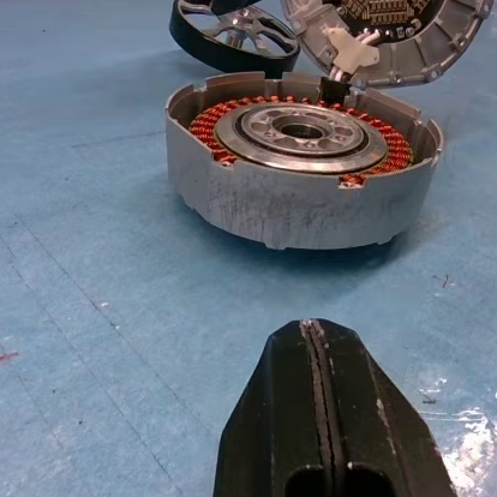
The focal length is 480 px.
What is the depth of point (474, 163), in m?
0.21
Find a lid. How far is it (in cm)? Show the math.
Position in the image: (385, 34)
Opposite edges: (295, 34), (474, 34)
Size in pixels = 474 − 295 = 179 px
Actual size ≈ 7.3 cm
Distance = focal length × actual size / size in pixels = 480 × 7.3 / 179 = 19.6 cm
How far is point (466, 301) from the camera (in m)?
0.14
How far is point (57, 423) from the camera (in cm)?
10.3
